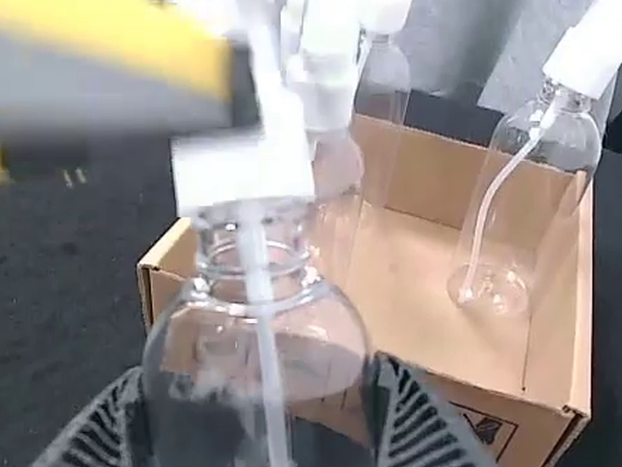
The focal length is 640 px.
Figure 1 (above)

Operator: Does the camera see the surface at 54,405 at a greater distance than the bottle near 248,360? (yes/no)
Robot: yes
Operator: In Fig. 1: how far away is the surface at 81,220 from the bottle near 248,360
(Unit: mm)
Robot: 241 millimetres
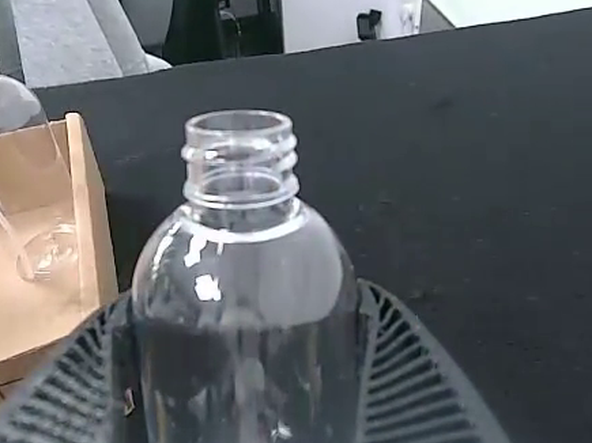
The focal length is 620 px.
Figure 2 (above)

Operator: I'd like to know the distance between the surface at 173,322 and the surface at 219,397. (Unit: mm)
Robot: 16 millimetres
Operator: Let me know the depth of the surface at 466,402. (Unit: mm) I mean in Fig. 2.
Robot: 94 millimetres
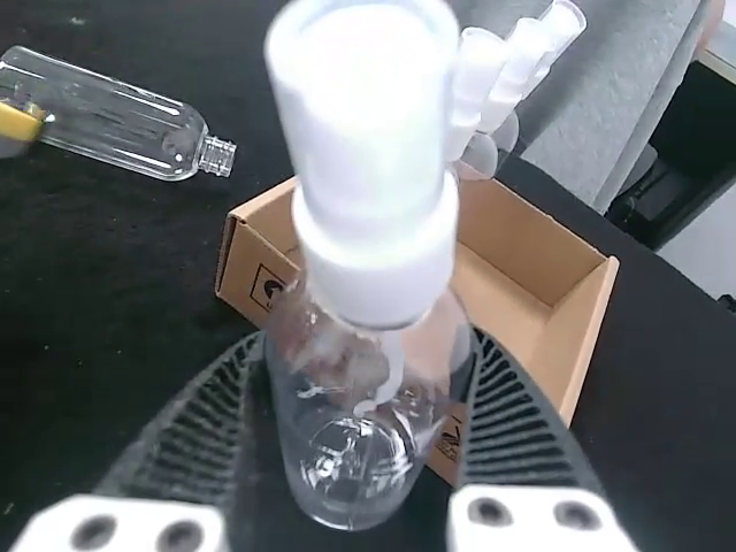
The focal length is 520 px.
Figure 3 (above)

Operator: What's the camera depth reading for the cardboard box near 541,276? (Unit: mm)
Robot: 309 millimetres
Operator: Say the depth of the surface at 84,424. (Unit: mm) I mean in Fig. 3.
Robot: 185 millimetres
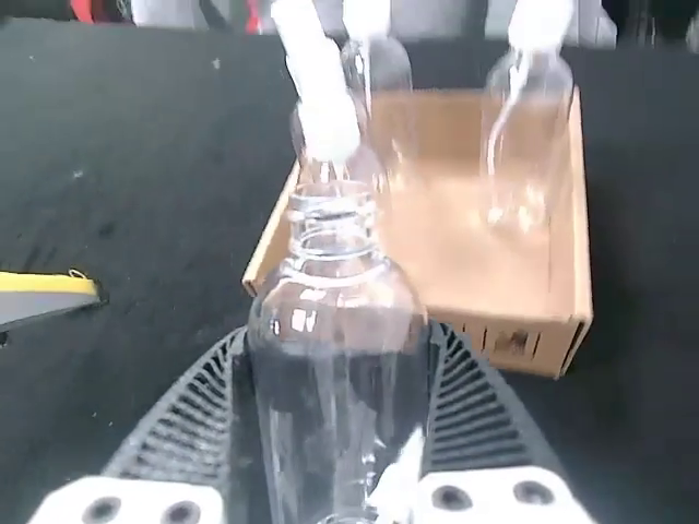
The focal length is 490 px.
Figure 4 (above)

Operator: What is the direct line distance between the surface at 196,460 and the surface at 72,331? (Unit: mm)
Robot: 251 millimetres
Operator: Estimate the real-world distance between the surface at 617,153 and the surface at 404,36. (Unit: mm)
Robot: 211 millimetres
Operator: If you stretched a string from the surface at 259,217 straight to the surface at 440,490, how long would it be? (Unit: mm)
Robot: 268 millimetres
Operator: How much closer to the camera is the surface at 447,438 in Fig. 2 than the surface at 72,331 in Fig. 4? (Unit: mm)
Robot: 209 millimetres
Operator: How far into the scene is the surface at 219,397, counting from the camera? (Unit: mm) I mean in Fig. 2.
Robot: 109 millimetres
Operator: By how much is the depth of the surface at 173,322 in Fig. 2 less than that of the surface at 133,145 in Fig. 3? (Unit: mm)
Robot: 151 millimetres
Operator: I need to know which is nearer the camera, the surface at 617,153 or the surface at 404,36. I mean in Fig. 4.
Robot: the surface at 617,153
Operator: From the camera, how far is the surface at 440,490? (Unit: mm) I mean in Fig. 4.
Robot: 76 millimetres
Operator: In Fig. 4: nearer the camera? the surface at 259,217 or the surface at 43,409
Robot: the surface at 43,409
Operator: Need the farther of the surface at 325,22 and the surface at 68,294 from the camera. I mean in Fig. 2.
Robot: the surface at 325,22
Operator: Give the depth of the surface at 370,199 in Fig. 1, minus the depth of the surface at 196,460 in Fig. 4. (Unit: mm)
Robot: 242 millimetres
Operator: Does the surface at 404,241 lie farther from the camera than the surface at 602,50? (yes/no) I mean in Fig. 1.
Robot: yes
